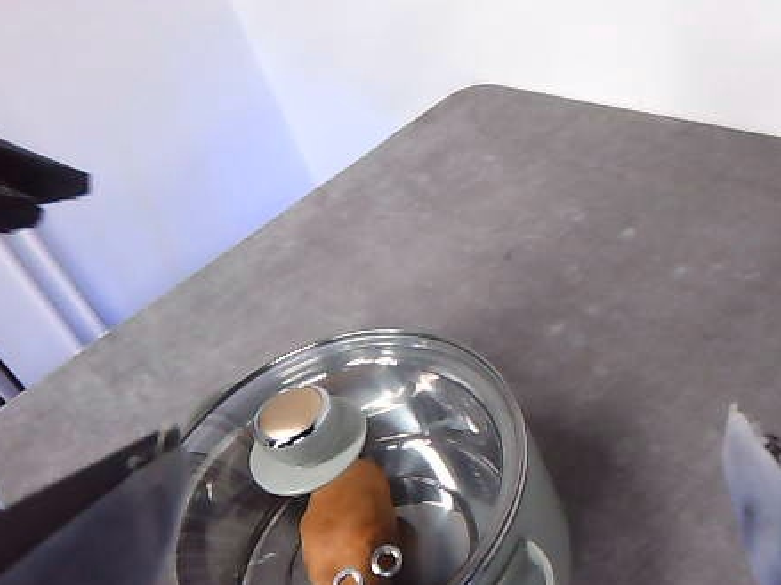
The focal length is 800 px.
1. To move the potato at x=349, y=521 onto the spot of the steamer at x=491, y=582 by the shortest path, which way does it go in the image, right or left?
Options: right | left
right
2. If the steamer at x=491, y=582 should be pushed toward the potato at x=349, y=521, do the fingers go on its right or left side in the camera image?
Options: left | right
right
